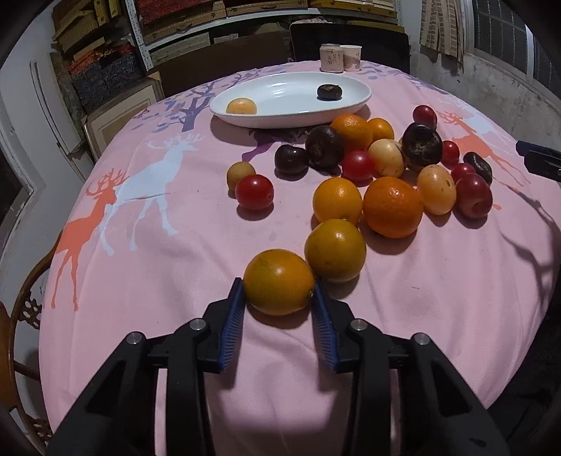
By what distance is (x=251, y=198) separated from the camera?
0.531 ft

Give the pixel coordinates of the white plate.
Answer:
(276, 112)

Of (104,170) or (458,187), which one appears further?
(104,170)

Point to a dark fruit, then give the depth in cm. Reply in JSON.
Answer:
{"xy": [329, 91], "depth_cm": 29.3}

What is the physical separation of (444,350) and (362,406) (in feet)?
0.288

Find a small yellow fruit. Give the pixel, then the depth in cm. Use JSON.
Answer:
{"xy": [240, 106], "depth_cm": 25.3}

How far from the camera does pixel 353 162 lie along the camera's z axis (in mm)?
172

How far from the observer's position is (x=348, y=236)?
0.112 meters

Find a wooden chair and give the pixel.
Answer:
(21, 315)

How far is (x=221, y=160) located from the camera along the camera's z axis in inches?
9.17

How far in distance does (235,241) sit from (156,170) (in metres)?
0.172

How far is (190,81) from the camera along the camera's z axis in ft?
3.404

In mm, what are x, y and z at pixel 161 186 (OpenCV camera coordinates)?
(-133, -51, 218)

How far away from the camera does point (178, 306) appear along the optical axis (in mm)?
129

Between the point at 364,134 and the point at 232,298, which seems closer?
the point at 232,298

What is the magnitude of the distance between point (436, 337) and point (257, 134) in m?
0.276

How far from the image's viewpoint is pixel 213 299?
128 millimetres

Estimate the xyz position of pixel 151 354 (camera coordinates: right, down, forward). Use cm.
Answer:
(-4.8, 4.7, 6.2)

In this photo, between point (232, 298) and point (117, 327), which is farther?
point (117, 327)

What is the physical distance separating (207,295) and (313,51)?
1.512 meters

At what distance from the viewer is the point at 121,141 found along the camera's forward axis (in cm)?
36.1
